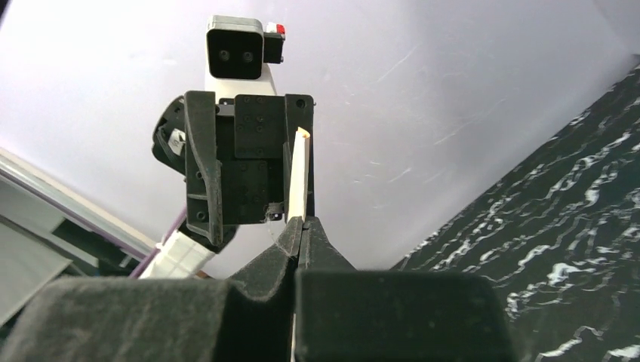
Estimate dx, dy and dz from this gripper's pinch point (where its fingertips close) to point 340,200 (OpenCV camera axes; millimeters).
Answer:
(55, 22, 624)

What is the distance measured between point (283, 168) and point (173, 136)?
130 mm

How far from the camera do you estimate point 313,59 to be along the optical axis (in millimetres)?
639

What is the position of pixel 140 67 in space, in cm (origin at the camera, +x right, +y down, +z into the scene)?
(-36.2, -23.4, 65.0)

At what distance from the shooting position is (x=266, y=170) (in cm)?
25.4

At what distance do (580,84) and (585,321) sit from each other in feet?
1.585

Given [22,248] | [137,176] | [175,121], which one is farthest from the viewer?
[22,248]

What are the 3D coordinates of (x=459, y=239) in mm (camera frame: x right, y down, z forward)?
(288, 115, 678)

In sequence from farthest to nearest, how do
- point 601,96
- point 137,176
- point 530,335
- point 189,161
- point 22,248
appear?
point 22,248
point 137,176
point 601,96
point 530,335
point 189,161

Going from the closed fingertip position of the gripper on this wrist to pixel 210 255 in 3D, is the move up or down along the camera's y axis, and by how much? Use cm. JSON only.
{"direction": "down", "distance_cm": 6.8}

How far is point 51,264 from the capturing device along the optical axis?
2.573 metres

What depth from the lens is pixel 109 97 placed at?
0.677 m

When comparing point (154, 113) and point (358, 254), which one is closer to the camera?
point (154, 113)

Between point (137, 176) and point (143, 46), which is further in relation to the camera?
point (137, 176)

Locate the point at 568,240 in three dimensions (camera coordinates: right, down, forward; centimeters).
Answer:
(37.9, 8.6, 49.4)

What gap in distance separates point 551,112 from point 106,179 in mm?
990

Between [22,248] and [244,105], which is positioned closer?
[244,105]

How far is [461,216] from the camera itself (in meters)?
0.716

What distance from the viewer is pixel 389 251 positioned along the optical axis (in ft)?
2.690

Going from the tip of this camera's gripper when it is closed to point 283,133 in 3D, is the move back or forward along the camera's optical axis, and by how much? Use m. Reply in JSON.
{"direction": "forward", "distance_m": 0.106}

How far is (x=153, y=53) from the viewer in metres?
0.640

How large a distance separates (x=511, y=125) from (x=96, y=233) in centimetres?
100.4

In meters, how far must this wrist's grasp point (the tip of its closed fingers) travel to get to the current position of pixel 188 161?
0.129

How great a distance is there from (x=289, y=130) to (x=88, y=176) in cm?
72.5

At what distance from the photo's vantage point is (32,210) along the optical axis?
267.3 centimetres

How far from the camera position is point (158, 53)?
2.098 ft

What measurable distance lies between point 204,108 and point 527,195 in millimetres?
609
